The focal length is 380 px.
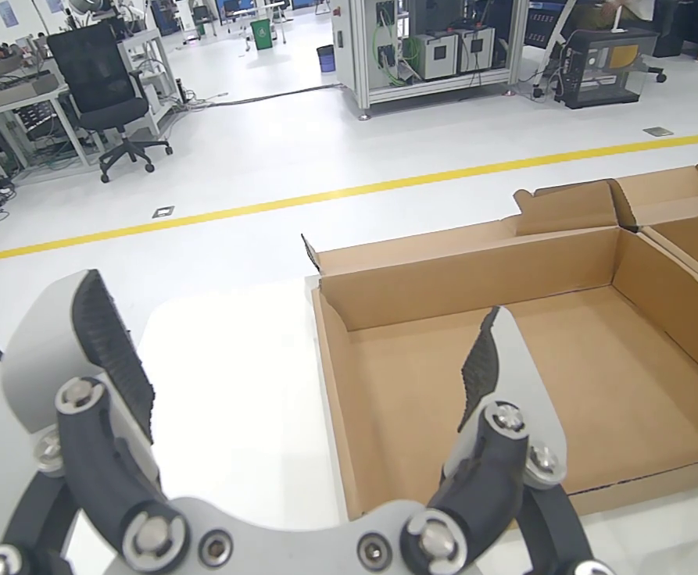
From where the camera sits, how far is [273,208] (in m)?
2.043

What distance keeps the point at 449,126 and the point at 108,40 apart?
2552 millimetres

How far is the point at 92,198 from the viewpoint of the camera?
239.6 centimetres

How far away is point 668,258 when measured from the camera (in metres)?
0.358

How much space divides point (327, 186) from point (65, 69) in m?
2.179

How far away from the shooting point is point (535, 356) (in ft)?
1.201

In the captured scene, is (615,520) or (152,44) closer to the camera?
(615,520)

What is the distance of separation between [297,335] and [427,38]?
3.008 m

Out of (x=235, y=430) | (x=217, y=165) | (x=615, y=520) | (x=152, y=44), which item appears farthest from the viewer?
(x=152, y=44)

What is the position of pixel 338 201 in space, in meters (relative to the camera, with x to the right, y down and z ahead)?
(-0.055, -0.464, 2.028)

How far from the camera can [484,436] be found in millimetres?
85

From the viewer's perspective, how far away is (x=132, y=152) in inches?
106.13

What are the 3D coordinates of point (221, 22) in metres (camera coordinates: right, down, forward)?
(-2.109, -4.478, 5.921)

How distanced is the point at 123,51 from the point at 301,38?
3727 mm

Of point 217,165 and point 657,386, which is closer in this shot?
point 657,386

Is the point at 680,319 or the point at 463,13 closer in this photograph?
the point at 680,319

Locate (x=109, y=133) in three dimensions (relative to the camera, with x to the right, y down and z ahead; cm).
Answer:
(-208.5, -135.9, 297.4)

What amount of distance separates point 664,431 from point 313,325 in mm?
313

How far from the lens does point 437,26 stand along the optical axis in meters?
2.968

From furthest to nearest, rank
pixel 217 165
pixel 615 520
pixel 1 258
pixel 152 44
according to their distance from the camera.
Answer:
pixel 152 44 > pixel 217 165 > pixel 1 258 > pixel 615 520

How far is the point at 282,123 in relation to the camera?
10.039 feet

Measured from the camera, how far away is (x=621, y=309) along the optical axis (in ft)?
1.310

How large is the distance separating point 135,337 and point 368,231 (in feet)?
3.702
